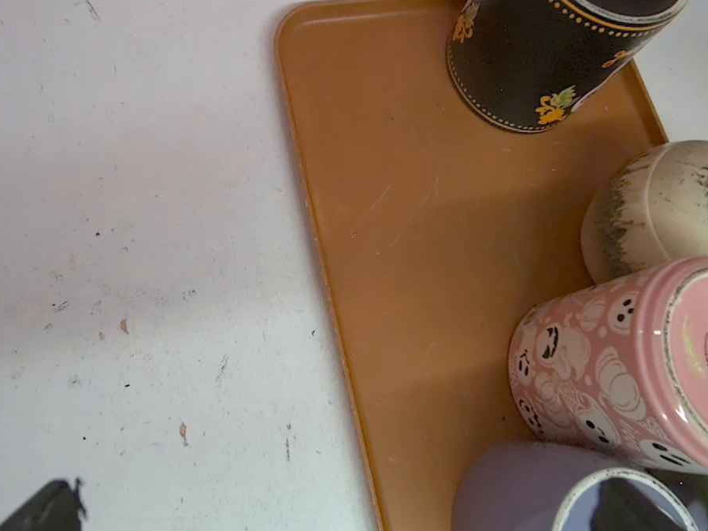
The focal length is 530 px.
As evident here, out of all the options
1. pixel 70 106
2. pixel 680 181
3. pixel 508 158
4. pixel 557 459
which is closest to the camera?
pixel 557 459

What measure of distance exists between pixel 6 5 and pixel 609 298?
38.8cm

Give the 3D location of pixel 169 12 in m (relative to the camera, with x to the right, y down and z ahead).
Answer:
(-0.125, -0.161, 0.340)

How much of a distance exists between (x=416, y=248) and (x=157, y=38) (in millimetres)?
214

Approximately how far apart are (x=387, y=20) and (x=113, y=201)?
0.221m

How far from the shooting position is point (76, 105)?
31.3cm

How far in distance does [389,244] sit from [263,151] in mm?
97

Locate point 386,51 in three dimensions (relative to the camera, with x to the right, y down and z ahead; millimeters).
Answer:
(23, -143, 365)

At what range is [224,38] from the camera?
344mm

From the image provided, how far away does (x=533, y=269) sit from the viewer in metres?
0.349

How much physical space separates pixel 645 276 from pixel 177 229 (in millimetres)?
246

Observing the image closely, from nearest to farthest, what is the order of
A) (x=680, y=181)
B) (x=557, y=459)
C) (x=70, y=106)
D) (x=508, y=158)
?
(x=557, y=459)
(x=680, y=181)
(x=70, y=106)
(x=508, y=158)

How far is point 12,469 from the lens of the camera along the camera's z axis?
0.878 feet

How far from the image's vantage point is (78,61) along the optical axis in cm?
32.0

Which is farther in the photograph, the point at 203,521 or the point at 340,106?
the point at 340,106

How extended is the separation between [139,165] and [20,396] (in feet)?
0.436

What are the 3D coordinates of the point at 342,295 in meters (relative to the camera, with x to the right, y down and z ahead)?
(-0.007, 0.015, 0.319)

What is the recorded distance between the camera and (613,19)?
26.4 centimetres

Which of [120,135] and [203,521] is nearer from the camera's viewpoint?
[203,521]

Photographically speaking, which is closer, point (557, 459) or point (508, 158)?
point (557, 459)

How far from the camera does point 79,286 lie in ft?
0.958

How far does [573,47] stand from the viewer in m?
0.284

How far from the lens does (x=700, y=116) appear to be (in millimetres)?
414
